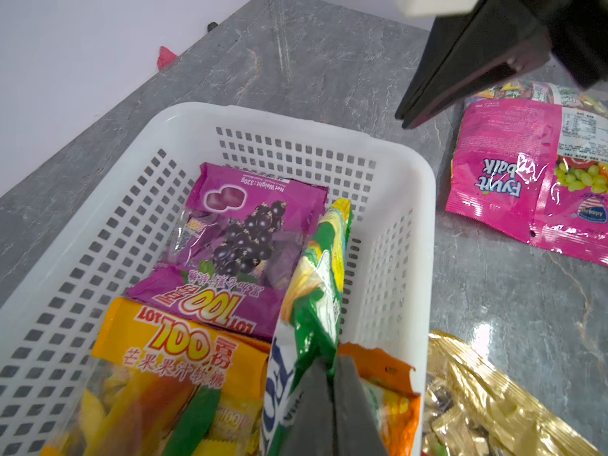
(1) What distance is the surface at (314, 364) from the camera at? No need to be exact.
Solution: 8 centimetres
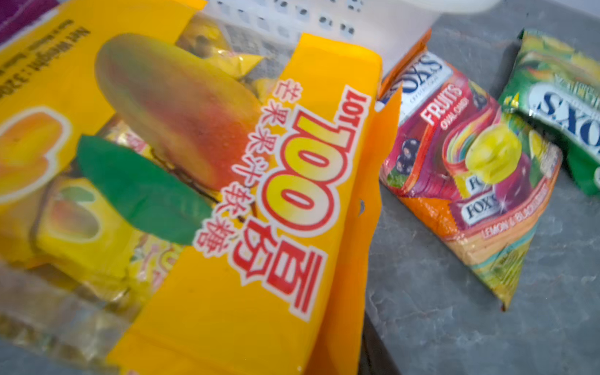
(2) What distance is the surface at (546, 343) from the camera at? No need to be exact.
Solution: 13 centimetres
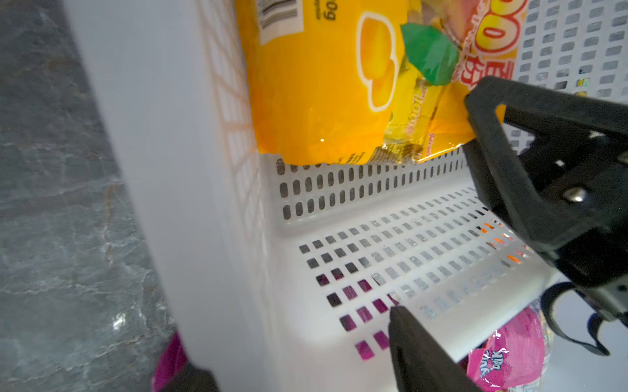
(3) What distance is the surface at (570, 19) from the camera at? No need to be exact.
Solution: 21 centimetres
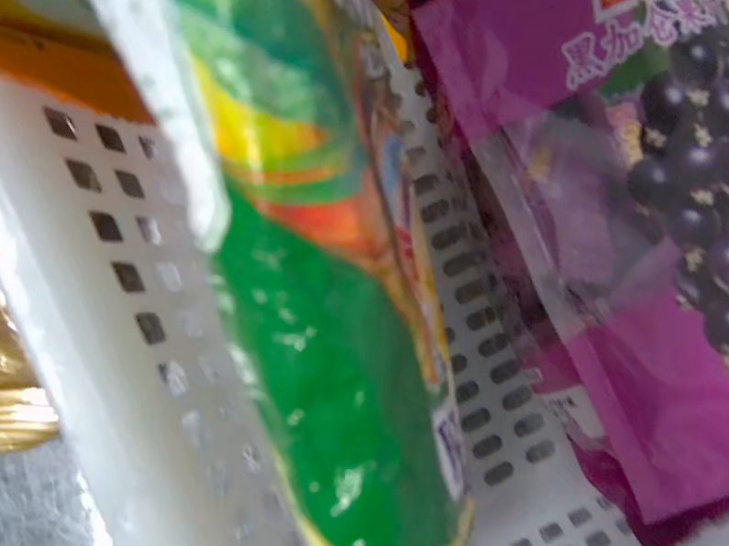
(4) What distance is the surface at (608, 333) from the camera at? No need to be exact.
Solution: 14 centimetres
